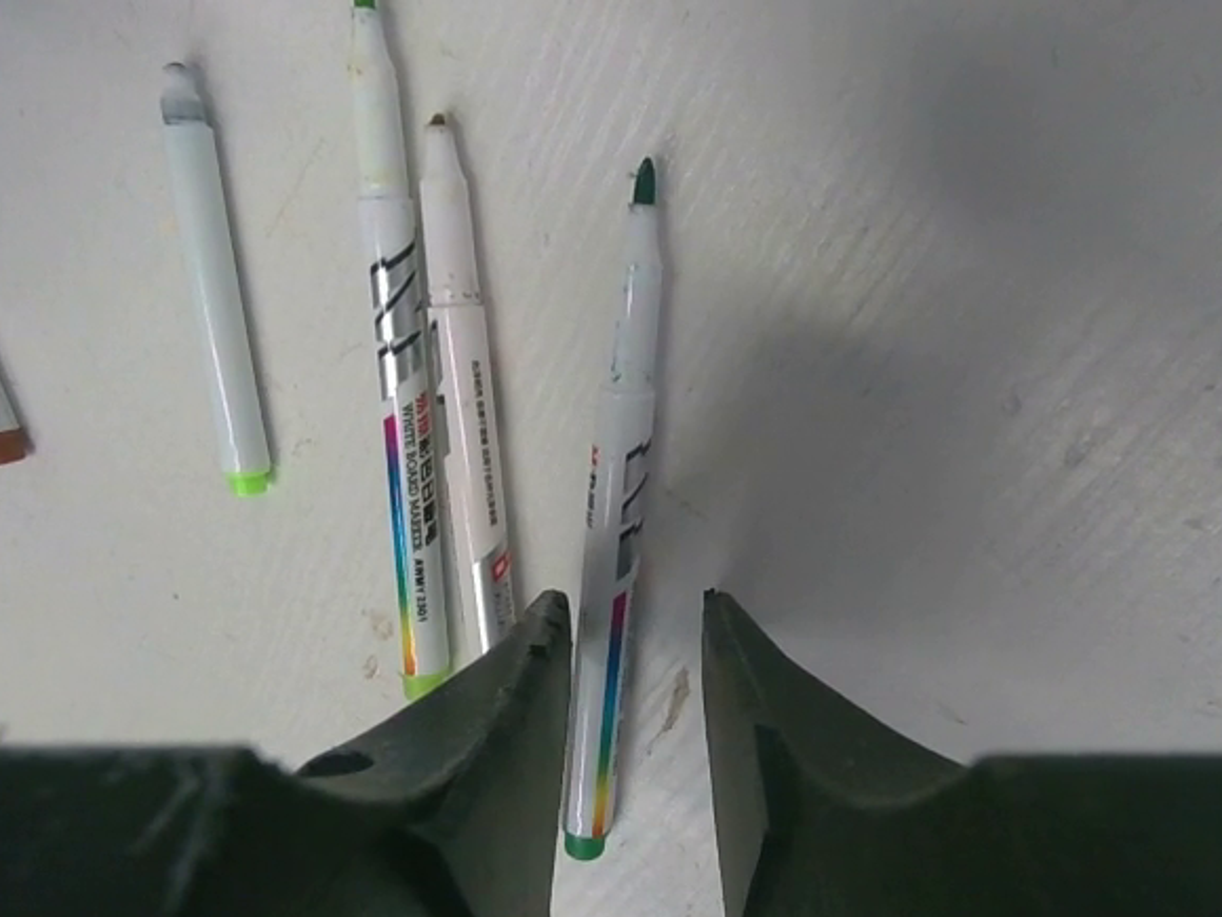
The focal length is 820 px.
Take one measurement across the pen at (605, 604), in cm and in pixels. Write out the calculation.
True span ≈ 13.6 cm
Opposite edges: (581, 859), (649, 158)
Apparent span = sqrt((649 - 581)^2 + (859 - 158)^2) = 704 px
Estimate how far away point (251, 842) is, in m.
0.036
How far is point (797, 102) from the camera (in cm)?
12.1
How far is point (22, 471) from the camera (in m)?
0.206
